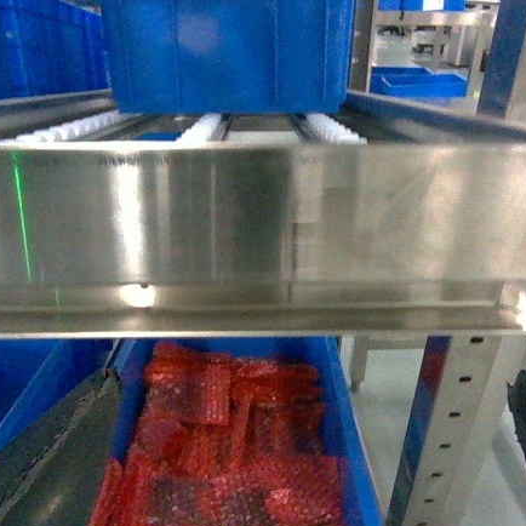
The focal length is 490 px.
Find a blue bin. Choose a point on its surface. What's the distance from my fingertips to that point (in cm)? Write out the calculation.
Where the fingertips would meet: pixel (311, 382), depth ~ 10.1 cm
Blue bin: pixel (188, 44), depth ~ 64.2 cm
Ahead = object depth - fingertip depth = 64.2 - 10.1 = 54.1 cm
Right of the fingertips ~ -11.5 cm
Down from the fingertips ~ -32.5 cm
Straight-line distance = sqrt(ahead**2 + right**2 + down**2) = sqrt(54.1**2 + (-11.5)**2 + (-32.5)**2) = 64.2 cm
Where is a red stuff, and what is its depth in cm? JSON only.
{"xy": [226, 464], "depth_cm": 66.3}
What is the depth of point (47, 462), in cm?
7.2
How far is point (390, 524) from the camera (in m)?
0.626
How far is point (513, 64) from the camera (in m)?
0.322
